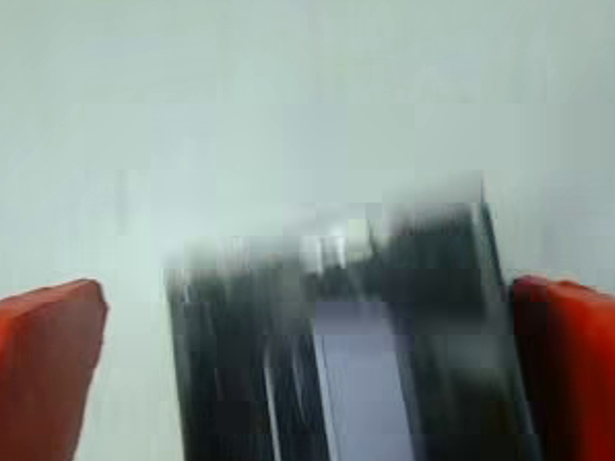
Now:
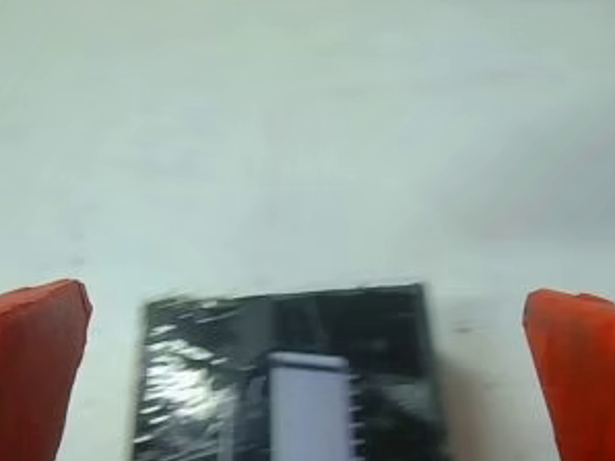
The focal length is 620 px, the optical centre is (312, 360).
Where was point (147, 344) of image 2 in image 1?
moved
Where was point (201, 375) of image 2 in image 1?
moved
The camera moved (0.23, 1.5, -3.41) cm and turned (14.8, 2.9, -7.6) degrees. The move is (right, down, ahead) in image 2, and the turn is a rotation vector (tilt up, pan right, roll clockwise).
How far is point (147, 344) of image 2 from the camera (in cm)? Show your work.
In image 1: it moved, so can't triangulate
Depth by eye ≈ 11.7 cm
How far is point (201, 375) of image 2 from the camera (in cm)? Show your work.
In image 1: it moved, so can't triangulate
Depth by eye ≈ 11.3 cm
